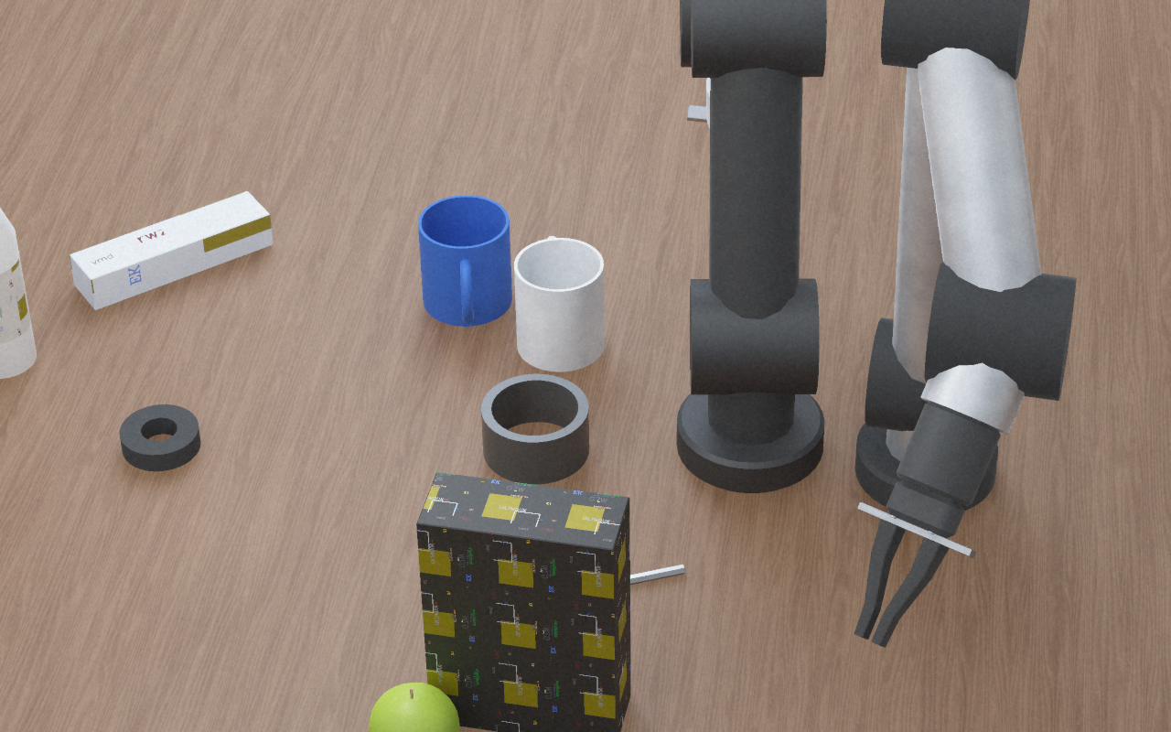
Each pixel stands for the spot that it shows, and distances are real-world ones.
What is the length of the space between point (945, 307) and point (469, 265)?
0.613 meters

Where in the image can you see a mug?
(466, 260)

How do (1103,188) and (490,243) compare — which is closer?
(490,243)

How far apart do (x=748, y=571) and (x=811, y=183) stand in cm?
57.0

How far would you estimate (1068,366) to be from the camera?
256.1cm

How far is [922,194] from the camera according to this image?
2.200 metres

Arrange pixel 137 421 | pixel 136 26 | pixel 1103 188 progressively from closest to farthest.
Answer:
1. pixel 137 421
2. pixel 1103 188
3. pixel 136 26

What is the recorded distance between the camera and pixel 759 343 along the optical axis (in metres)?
2.353

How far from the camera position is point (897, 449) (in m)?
2.405

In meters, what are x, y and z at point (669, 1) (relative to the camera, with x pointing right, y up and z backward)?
(0.091, 0.397, -3.066)

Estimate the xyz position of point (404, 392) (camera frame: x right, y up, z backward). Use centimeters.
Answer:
(-16.3, -2.4, -254.7)

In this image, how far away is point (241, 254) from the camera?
8.891 feet

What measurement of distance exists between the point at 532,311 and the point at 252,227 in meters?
0.330

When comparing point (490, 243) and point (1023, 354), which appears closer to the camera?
point (1023, 354)

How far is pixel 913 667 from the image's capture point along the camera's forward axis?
7.426 ft

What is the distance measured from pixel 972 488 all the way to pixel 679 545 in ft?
1.172

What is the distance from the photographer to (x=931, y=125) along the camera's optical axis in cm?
210.0

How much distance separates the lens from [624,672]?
2193 millimetres
